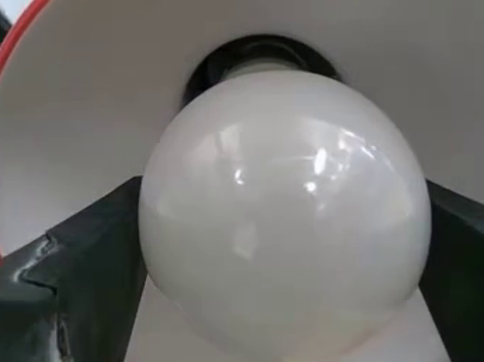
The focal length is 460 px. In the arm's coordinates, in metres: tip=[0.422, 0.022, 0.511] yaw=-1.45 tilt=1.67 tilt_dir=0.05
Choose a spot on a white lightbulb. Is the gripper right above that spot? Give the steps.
White lightbulb: pixel (284, 213)
Where the gripper would land: (279, 192)
Offset right in the image ≈ 0.002 m
Offset up in the image ≈ -0.030 m
Image right, in the arm's axes = (cos(yaw), sin(yaw)) = (cos(-1.45), sin(-1.45)) = (0.121, -0.993)
Image up, in the arm's axes = (-sin(yaw), cos(yaw)) = (0.993, 0.121)
Move = offset right * image right + offset up * image up = 0.002 * (0.121, -0.993) + (-0.030) * (0.993, 0.121) = (-0.030, -0.006) m
New position = tip + move = (0.422, 0.022) + (-0.030, -0.006) = (0.392, 0.016) m
Length of the move = sqrt((-0.030)^2 + (-0.006)^2) = 0.031 m
Lined up (within 0.02 m)? 0.031 >= 0.02, so no
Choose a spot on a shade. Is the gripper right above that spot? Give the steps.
Shade: pixel (59, 45)
Where the gripper would land: (279, 192)
Offset right in the image ≈ -0.026 m
Offset up in the image ≈ 0.009 m
Image right, in the arm's axes = (cos(yaw), sin(yaw)) = (cos(-1.45), sin(-1.45)) = (0.121, -0.993)
Image up, in the arm's axes = (-sin(yaw), cos(yaw)) = (0.993, 0.121)
Move = offset right * image right + offset up * image up = -0.026 * (0.121, -0.993) + 0.009 * (0.993, 0.121) = (0.006, 0.027) m
New position = tip + move = (0.422, 0.022) + (0.006, 0.027) = (0.428, 0.049) m
Length of the move = sqrt(0.006^2 + 0.027^2) = 0.028 m
Lined up (within 0.02 m)? 0.028 >= 0.02, so no
